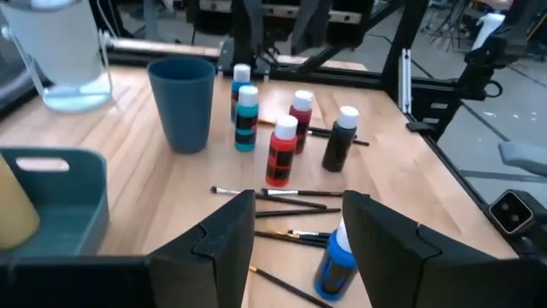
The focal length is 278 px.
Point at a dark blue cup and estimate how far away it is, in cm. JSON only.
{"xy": [182, 102], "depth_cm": 34.6}
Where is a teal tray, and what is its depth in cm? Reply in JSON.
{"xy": [63, 205], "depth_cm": 30.4}
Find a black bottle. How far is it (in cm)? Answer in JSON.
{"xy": [340, 139], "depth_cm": 38.7}
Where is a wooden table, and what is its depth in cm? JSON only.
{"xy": [146, 171], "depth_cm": 37.5}
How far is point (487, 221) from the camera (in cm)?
37.8
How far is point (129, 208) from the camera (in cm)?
32.4
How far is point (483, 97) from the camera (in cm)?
70.8
